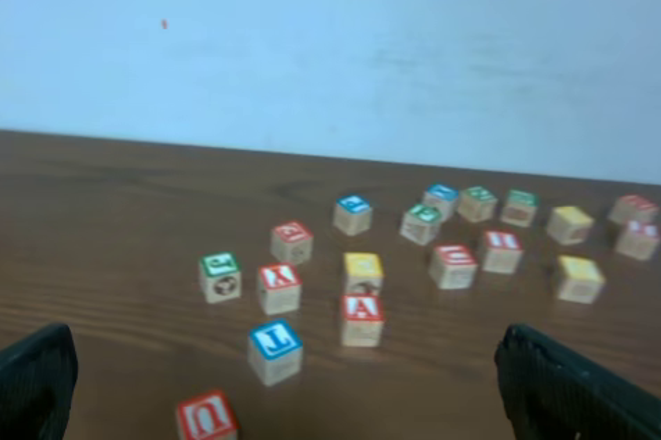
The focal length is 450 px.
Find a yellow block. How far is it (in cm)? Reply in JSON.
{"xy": [361, 261], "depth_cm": 41.2}
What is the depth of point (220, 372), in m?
0.341
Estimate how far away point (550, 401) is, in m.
0.074
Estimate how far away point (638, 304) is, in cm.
43.0
